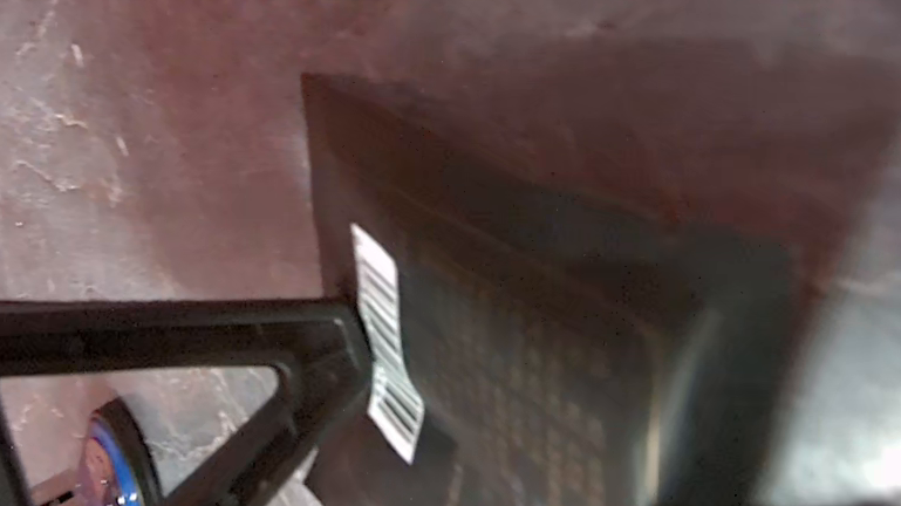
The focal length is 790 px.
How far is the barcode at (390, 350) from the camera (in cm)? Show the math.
True size ≈ 3.5 cm
Edges: (380, 244), (400, 455)
Size in pixels = √((400 - 380)² + (455 - 244)²) = 212 px
Distance = focal length × true size / size in pixels = 790 × 3.5 / 212 = 13.0 cm
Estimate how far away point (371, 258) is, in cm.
12.9
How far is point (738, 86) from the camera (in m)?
0.080
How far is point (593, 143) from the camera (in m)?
0.095
